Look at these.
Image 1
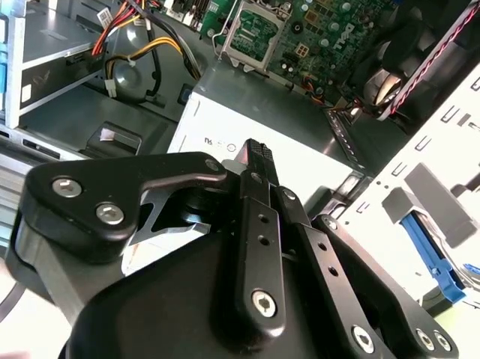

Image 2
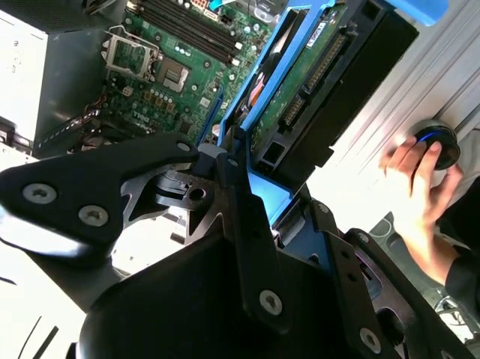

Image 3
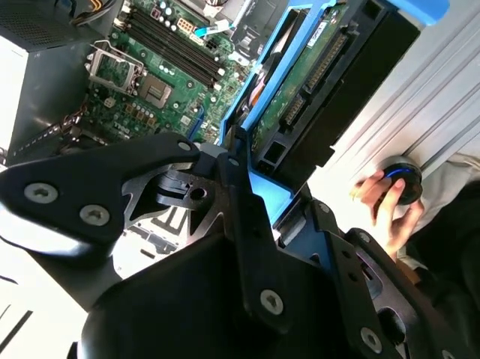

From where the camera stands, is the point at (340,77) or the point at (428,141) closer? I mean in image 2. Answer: The point at (340,77).
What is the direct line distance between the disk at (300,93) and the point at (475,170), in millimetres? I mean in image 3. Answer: 758 mm.
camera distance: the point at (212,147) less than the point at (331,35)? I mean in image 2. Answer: No.
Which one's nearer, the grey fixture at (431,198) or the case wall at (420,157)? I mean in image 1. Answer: The case wall.
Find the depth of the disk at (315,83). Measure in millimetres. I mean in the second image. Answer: 116 mm.
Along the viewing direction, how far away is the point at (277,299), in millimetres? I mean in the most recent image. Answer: 68 mm.
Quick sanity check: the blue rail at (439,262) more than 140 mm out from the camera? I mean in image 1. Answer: Yes.
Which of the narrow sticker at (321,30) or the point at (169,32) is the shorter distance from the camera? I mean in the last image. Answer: The narrow sticker at (321,30).
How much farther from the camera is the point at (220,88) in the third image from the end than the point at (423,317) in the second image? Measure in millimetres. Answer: 137 mm.
